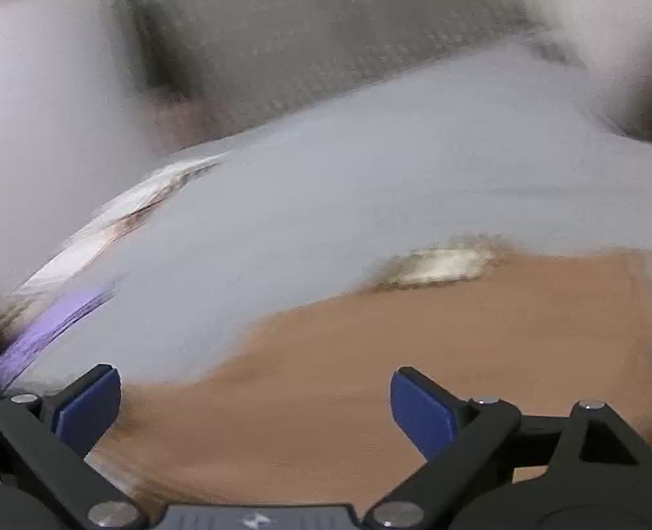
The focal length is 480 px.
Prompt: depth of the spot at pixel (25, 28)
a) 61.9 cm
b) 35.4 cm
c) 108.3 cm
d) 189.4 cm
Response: d

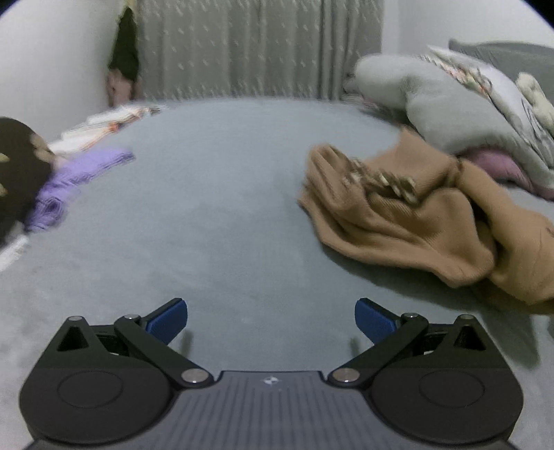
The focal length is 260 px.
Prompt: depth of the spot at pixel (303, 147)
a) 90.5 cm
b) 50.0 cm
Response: b

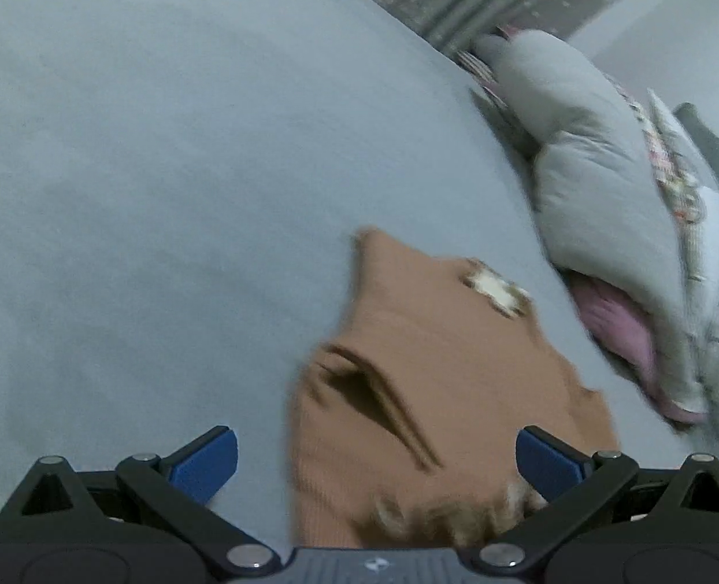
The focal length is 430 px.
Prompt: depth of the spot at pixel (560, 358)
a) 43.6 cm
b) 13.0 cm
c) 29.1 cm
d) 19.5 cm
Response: a

